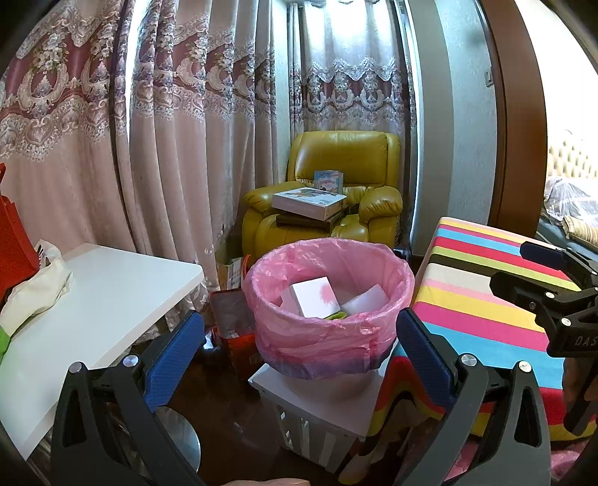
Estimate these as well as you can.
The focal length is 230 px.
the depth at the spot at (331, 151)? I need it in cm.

It's 157.1 cm away.

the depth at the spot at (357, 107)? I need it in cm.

It's 165.1 cm away.

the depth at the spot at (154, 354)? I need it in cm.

It's 6.8 cm away.

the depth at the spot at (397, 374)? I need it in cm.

It's 22.3 cm away.

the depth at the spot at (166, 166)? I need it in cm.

It's 75.5 cm away.

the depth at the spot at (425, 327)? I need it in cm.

It's 8.5 cm away.

